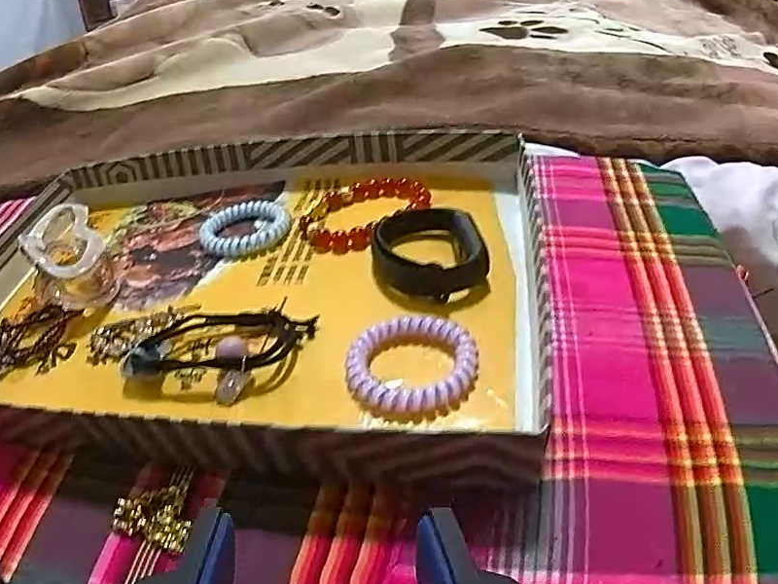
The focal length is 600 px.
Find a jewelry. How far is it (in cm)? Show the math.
Location: (392, 402)
Endpoints: (345, 365), (477, 365)
Size in pixels = 477 − 345 = 132 px
Physical size ≈ 5.3 cm
Distance = focal length × physical size ÷ size in pixels = 600 × 5.3 ÷ 132 = 24.1 cm
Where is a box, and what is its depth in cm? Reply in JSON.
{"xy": [408, 455], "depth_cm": 19.1}
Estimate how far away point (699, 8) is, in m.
0.94
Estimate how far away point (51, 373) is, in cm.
28.6
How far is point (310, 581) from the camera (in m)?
0.19
